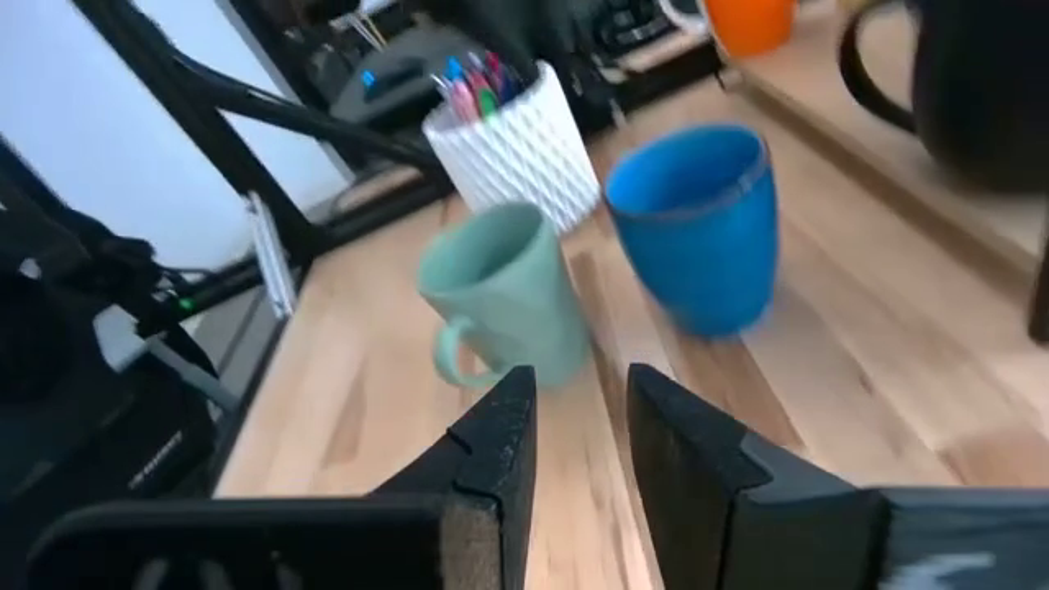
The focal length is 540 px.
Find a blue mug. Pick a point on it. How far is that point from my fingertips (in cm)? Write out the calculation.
Where the fingertips would meet: pixel (586, 389), depth ≈ 10.9 cm
Blue mug: pixel (667, 195), depth ≈ 31.5 cm
Ahead = object depth - fingertip depth = 31.5 - 10.9 = 20.6 cm
Right of the fingertips ≈ 6.8 cm
Down from the fingertips ≈ -7.9 cm
Straight-line distance = √(ahead² + right² + down²) = √(20.6² + 6.8² + (-7.9)²) = 23.1 cm
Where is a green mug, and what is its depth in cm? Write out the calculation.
Pixel: (541, 326)
Edge pixels: (441, 314), (570, 286)
Apparent size = √((570 - 441)² + (314 - 286)²) = 132 px
Physical size ≈ 8.0 cm
Depth = focal length · physical size / apparent size = 540 · 8.0 / 132 = 32.7 cm
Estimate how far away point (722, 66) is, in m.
0.60
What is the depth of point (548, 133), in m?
0.42
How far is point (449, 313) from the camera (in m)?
0.30
